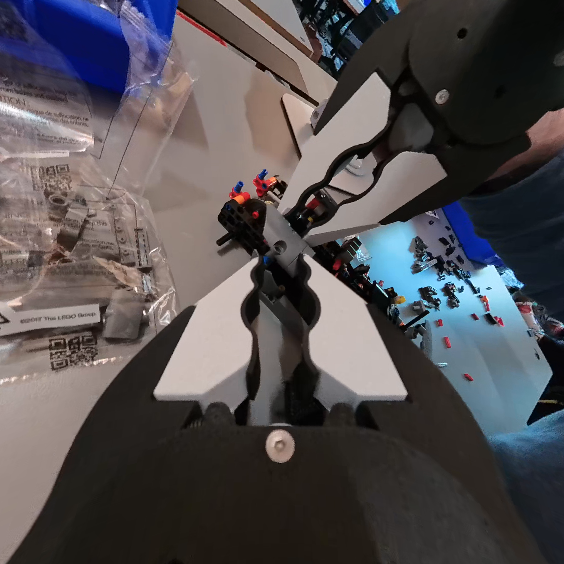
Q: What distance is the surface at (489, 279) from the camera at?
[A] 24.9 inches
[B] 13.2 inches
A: [A] 24.9 inches
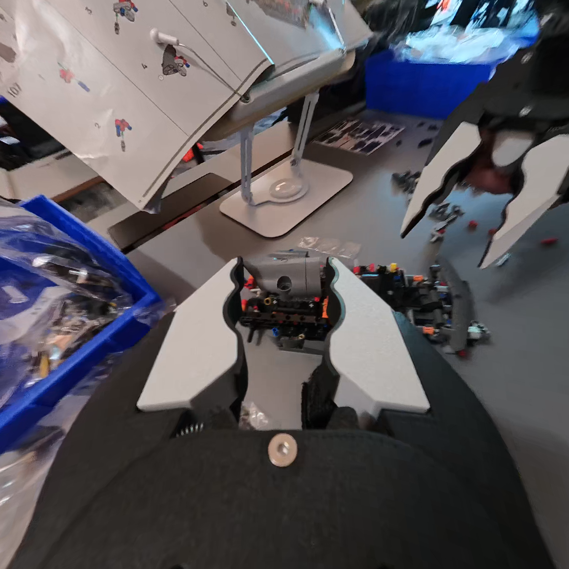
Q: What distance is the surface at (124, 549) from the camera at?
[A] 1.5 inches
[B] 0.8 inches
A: [A] 1.5 inches
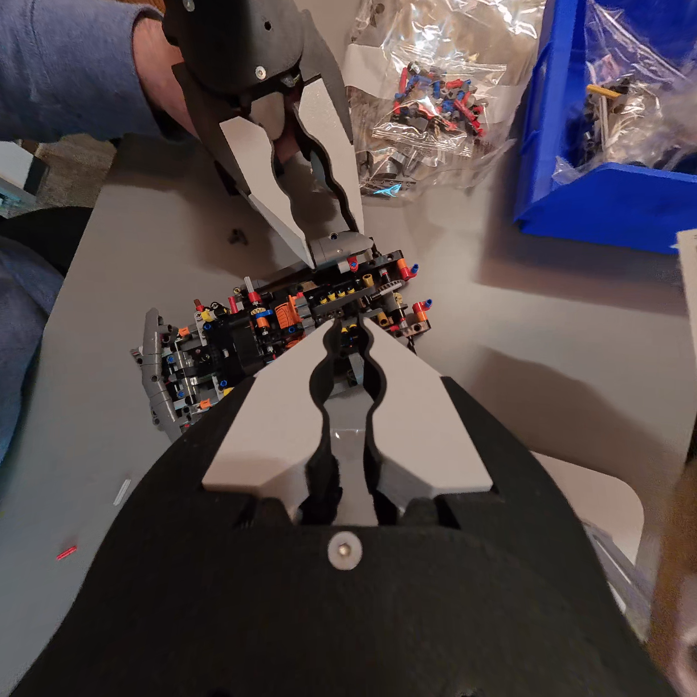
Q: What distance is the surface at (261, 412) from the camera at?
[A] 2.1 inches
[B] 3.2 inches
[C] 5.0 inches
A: [B] 3.2 inches
